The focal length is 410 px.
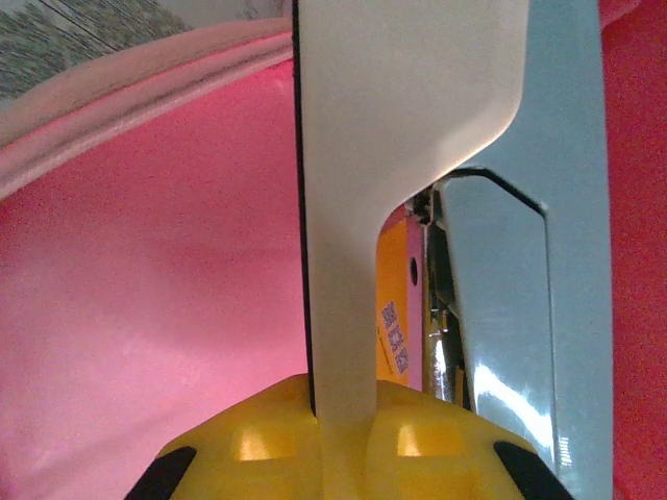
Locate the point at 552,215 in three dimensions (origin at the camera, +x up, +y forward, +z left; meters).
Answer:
(0.007, 0.081, -0.043)

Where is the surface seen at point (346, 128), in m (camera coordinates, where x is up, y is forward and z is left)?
(0.018, 0.061, -0.001)

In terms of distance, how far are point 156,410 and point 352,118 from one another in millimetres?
179

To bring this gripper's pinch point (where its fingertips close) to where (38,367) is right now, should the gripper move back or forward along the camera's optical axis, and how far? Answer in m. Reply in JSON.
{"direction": "forward", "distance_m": 0.060}

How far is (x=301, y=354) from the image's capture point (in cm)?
24.8

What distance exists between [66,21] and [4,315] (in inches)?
4.54

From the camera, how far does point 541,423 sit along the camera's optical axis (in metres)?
0.088

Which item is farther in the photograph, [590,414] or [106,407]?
[106,407]

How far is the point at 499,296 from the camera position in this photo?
82 millimetres

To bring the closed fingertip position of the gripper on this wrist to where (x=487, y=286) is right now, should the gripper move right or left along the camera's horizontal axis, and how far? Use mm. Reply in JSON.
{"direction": "right", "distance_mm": 28}

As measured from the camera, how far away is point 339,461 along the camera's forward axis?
0.229 feet

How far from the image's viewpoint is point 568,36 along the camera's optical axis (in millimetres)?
74

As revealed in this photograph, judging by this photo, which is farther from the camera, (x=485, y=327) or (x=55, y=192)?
(x=55, y=192)

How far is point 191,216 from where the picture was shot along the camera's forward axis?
0.647 ft

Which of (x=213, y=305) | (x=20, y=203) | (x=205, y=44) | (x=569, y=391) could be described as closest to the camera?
(x=569, y=391)

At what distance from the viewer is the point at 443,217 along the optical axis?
80 millimetres

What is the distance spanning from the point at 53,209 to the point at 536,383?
0.166 meters

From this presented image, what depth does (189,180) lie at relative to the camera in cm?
19.2

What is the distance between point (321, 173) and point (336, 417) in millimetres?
41

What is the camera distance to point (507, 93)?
0.066m

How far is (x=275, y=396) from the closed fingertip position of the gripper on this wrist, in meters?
0.020

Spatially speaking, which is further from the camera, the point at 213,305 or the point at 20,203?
the point at 213,305

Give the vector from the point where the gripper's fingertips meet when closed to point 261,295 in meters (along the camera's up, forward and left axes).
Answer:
(0.009, 0.135, 0.045)

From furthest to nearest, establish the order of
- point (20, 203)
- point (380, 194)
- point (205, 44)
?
point (205, 44) → point (20, 203) → point (380, 194)

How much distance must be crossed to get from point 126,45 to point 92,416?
6.26 inches

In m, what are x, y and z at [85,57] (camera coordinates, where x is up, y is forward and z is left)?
(0.078, 0.163, 0.102)

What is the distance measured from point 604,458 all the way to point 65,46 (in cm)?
22.2
